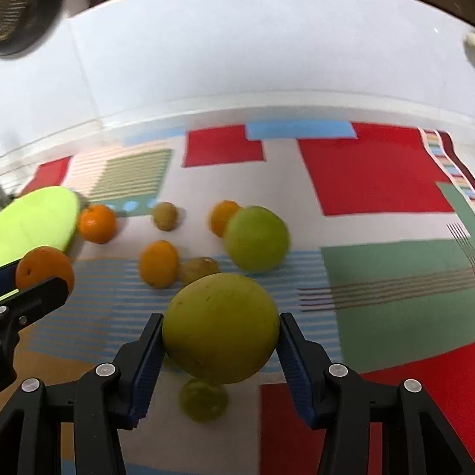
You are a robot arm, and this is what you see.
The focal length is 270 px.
Operator: How wide is the big yellow-green citrus from the gripper's point of view?
Robot: 47 mm.
Operator: Which one is less deep in the scene, the plate or the big yellow-green citrus?
Robot: The big yellow-green citrus.
Operator: How much distance lies between the plate @ (23,234) and the big yellow-green citrus @ (220,328), point to point?
Robot: 325 mm.
